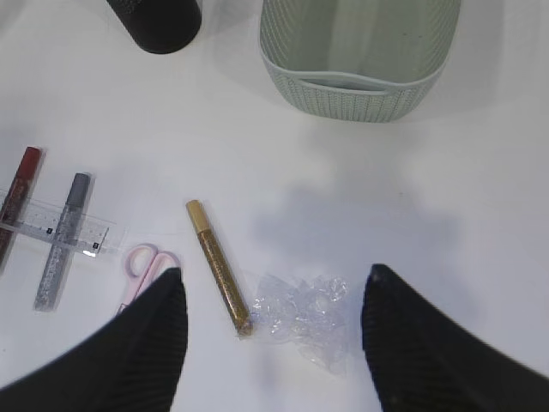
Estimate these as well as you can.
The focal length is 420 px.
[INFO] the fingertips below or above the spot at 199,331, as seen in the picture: above
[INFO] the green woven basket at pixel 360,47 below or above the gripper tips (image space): above
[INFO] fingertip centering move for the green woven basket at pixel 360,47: 9.4 centimeters to the right / 2.8 centimeters up
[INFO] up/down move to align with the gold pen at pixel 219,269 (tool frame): 14.0 centimeters down
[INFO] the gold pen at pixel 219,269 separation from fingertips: 25.1 centimeters
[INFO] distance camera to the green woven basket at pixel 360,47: 41.9 centimeters
